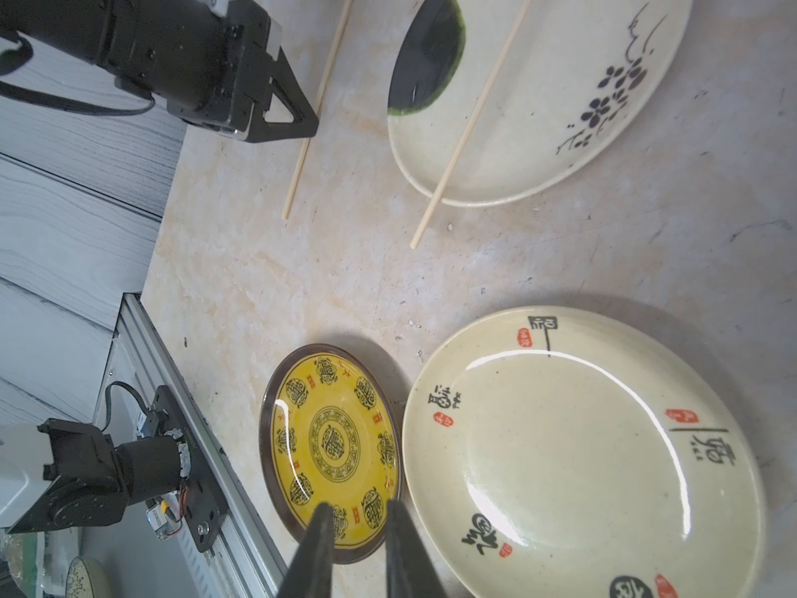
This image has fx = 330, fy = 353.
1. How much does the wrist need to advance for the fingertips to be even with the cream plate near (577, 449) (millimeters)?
63 millimeters
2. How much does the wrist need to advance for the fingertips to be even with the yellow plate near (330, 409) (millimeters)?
150 millimeters
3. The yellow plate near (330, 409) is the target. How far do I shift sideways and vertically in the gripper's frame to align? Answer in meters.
Left 0.027 meters; down 0.097 meters
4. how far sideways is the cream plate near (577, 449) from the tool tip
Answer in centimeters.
Right 10.8 centimeters
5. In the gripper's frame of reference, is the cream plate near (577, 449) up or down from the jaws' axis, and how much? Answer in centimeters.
Down 4.4 centimeters
